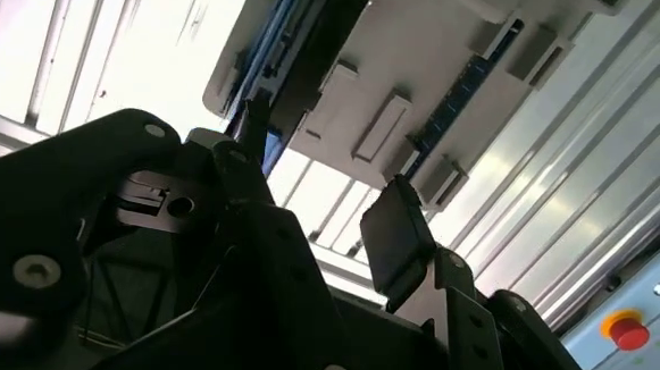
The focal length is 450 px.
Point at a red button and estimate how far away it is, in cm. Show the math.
Pixel: (628, 334)
Edges: (616, 342), (642, 325)
Span in pixels = √((642 − 616)² + (342 − 325)²) = 31 px
True span ≈ 2.7 cm
Distance = focal length × true span ÷ span in pixels = 450 × 2.7 ÷ 31 = 39.2 cm
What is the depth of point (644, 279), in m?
0.393
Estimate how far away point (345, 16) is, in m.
0.158
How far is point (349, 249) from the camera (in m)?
0.405
